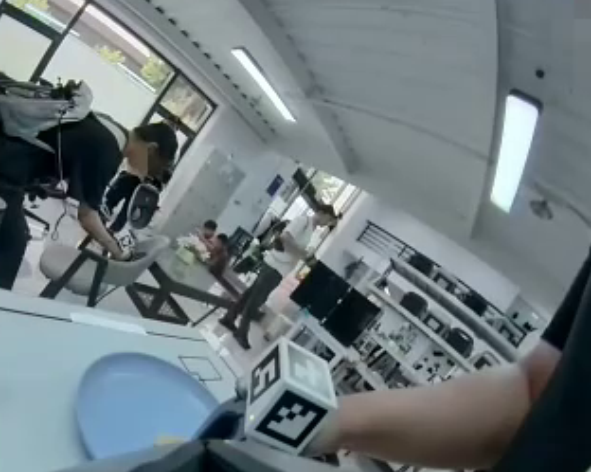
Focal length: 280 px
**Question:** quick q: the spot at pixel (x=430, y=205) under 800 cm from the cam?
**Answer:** yes

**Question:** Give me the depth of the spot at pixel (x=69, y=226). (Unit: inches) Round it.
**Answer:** It's about 93 in away.

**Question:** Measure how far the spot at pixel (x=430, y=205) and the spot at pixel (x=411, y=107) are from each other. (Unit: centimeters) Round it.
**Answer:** Around 167 cm, point to point.

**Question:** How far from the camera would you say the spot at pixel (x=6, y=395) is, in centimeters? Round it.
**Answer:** The camera is 17 cm from the spot at pixel (x=6, y=395).

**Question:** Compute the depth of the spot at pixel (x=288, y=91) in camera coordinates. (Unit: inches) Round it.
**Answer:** The camera is 147 in from the spot at pixel (x=288, y=91).

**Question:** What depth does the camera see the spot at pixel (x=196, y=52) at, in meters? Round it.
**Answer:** Close to 3.77 m.

